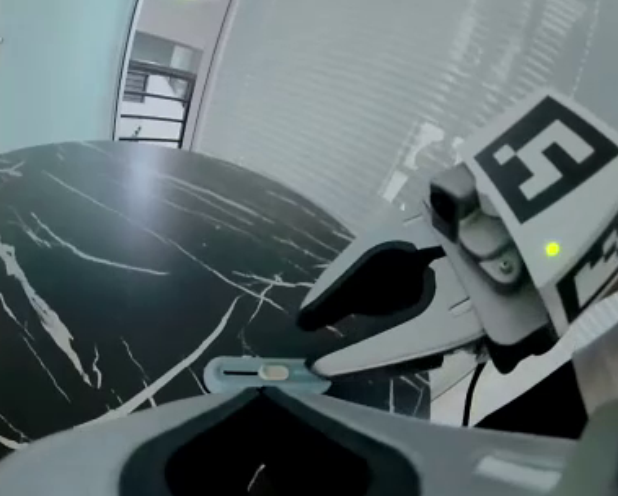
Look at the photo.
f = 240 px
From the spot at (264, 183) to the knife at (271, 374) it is 21.1 inches.
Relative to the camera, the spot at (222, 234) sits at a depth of 13.5 inches.
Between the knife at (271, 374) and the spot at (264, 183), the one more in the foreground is the knife at (271, 374).
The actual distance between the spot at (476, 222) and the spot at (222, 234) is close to 12.1 inches.
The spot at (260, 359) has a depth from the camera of 7.0 inches.
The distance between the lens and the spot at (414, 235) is 6.3 inches.
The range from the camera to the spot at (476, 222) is 4.8 inches.
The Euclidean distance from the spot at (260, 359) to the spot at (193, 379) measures 2.1 inches.
